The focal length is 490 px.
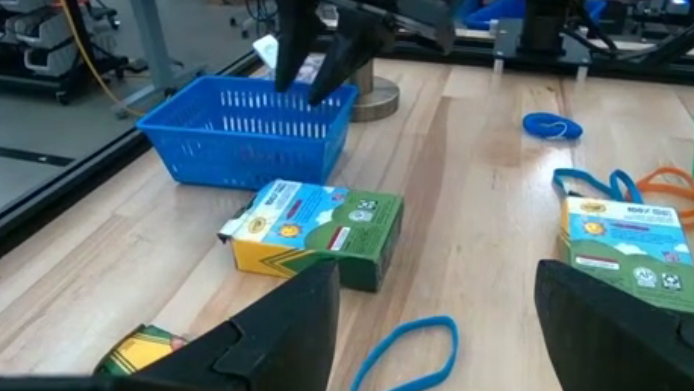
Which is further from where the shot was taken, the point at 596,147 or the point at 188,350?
the point at 596,147

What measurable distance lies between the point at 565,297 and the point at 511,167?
1.180 feet

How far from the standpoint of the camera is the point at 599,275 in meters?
0.27

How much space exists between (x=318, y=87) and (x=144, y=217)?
0.542ft

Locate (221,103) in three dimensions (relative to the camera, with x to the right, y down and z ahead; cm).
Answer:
(-11.7, -8.7, 48.0)

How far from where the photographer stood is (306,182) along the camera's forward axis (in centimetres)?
38.8

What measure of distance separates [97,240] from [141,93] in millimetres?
2647

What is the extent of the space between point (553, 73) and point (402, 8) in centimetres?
37.4

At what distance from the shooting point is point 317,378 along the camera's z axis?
8.9 cm

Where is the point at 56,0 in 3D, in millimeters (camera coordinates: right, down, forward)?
(-1416, -957, 2554)

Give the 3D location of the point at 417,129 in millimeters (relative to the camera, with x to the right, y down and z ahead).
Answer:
(73, -67, 496)

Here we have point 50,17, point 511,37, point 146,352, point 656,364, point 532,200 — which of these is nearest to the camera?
point 656,364

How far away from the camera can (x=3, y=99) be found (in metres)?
2.80

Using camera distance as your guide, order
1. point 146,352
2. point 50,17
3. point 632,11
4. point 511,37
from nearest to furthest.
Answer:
point 146,352 → point 511,37 → point 50,17 → point 632,11

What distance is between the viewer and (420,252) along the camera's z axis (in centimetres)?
33.6

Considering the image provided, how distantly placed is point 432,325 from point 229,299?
0.12 meters

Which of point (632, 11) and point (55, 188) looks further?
point (632, 11)

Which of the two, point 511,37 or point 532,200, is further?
point 511,37

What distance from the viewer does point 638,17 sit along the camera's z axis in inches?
130.49

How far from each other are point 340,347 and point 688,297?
0.19 m

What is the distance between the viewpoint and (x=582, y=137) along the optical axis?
471 mm

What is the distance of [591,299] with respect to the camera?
79mm

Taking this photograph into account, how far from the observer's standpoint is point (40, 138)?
7.852 ft
